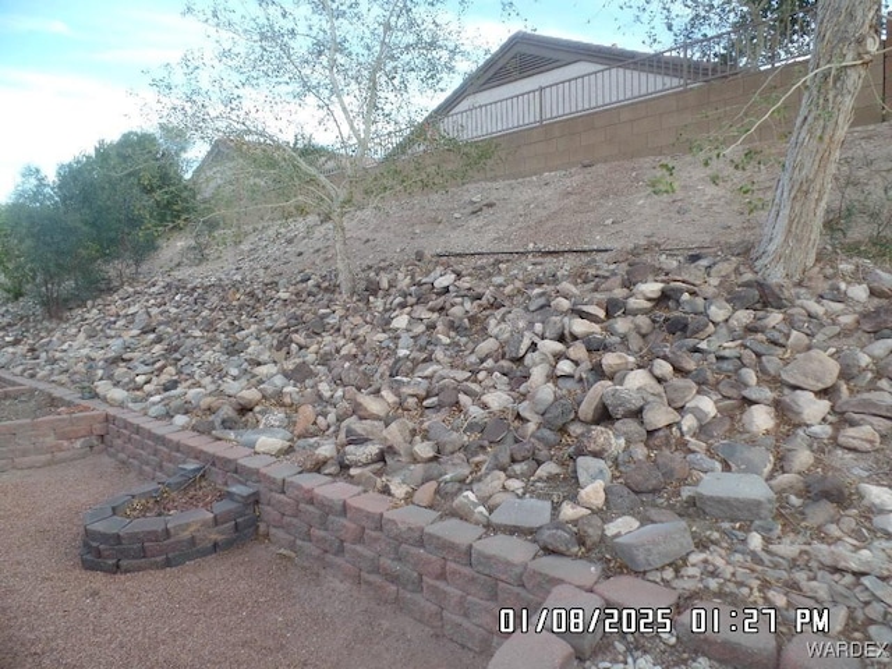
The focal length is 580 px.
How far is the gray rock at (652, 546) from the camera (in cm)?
184.6
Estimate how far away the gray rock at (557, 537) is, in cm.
198.6
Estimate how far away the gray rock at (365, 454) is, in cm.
285.5
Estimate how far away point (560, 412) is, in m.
2.69
